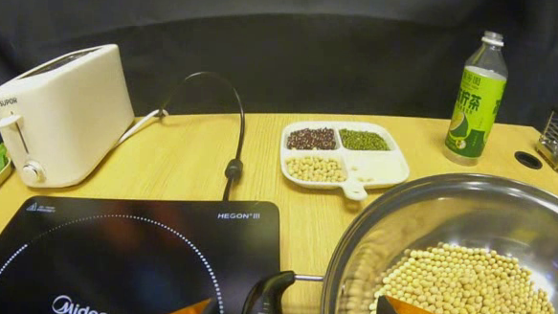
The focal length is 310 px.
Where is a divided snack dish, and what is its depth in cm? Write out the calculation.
Location: (373, 168)
Opposite edges: (280, 160), (405, 160)
Apparent size = 405 - 280 = 125 px
Actual size: about 14.2 cm
Distance = focal length * actual size / apparent size = 310 * 14.2 / 125 = 35.2 cm
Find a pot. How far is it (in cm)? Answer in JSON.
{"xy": [476, 211], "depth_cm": 23.0}
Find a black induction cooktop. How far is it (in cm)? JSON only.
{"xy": [98, 263], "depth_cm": 16.9}
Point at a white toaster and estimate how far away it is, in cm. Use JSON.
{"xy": [63, 110], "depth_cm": 25.3}
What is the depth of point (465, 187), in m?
0.227
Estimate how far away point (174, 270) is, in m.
0.175
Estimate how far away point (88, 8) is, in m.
0.393
